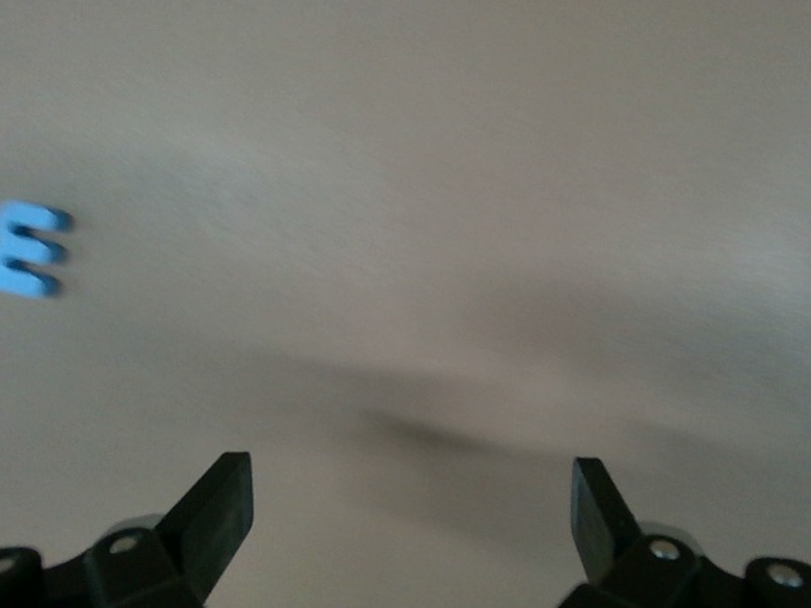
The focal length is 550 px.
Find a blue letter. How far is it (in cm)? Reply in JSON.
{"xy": [28, 249], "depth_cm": 21.7}
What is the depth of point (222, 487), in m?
0.133
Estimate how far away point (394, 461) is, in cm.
21.9
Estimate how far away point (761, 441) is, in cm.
21.1
